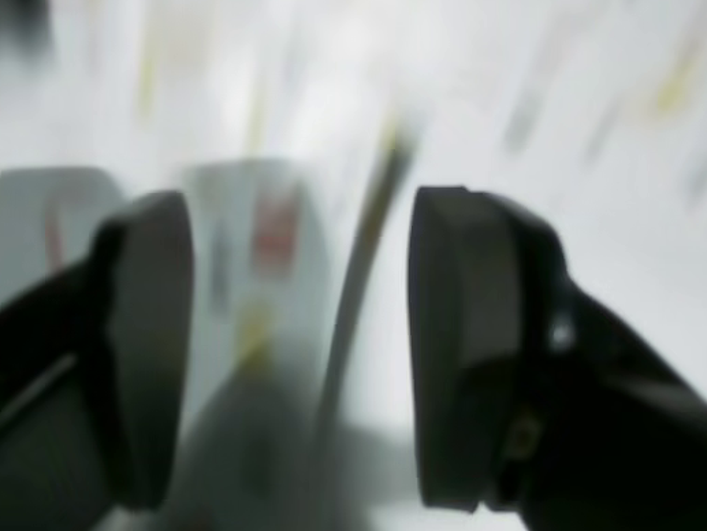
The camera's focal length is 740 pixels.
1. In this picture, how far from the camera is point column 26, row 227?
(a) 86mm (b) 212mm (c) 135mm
(c) 135mm
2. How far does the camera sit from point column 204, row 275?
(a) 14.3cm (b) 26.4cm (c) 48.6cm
(a) 14.3cm
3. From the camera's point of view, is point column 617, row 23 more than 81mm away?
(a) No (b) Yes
(b) Yes
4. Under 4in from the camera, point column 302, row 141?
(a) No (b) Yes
(a) No
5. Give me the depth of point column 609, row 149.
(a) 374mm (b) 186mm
(b) 186mm
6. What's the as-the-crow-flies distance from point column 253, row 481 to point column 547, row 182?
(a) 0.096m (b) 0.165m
(a) 0.096m
